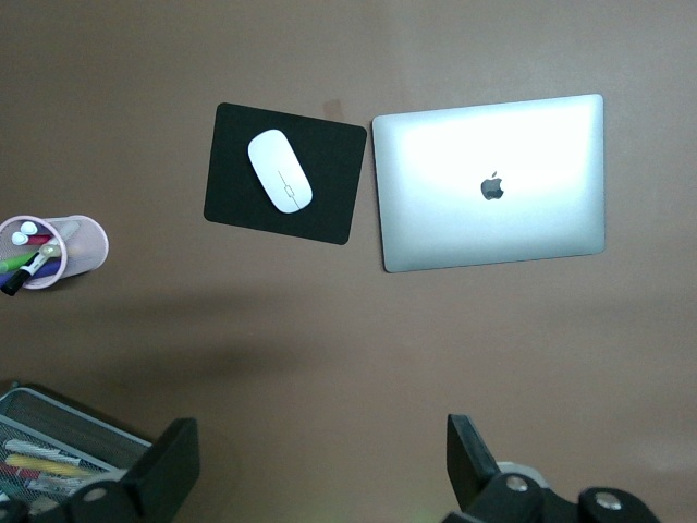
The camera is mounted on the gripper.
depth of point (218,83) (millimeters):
565
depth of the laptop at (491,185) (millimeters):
568
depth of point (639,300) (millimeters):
592
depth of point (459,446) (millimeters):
130
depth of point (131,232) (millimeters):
601
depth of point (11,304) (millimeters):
623
